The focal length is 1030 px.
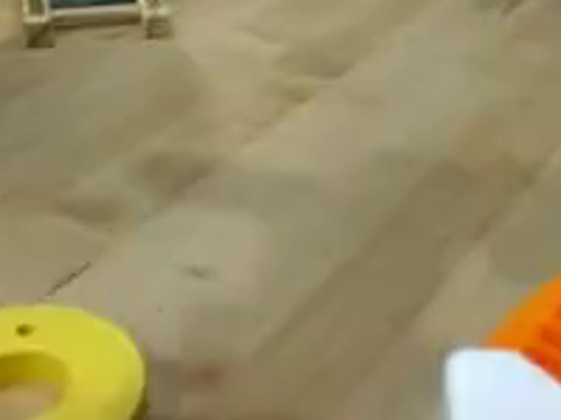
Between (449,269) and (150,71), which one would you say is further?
(150,71)

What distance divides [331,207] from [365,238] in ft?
0.10

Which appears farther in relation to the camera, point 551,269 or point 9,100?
point 9,100

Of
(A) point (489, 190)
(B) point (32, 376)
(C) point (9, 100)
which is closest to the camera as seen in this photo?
(B) point (32, 376)

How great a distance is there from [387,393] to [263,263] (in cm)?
9.4

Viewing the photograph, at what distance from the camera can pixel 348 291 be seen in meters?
0.44

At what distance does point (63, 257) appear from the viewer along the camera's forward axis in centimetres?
46.0

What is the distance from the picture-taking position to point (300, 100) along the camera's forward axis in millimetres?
576

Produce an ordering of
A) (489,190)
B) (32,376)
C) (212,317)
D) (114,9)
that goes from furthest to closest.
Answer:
(114,9) > (489,190) > (212,317) > (32,376)

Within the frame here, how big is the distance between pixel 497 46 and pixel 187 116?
205mm

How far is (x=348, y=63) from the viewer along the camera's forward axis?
61.2 cm

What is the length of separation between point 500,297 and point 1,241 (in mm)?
221

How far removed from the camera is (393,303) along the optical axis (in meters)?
0.43

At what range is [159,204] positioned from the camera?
0.49 m

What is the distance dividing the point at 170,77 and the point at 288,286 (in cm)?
19.9

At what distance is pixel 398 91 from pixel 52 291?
0.24 metres

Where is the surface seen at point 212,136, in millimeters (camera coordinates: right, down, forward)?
(-34, -38, 542)

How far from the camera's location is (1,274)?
1.481 feet

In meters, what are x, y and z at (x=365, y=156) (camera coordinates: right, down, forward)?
(0.044, -0.028, 0.527)

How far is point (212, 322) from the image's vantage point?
0.42 meters

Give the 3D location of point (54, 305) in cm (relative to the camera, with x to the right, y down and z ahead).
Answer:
(-8.6, 3.7, 41.0)

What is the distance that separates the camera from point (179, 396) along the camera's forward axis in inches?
15.42

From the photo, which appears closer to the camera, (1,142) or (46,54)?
(1,142)
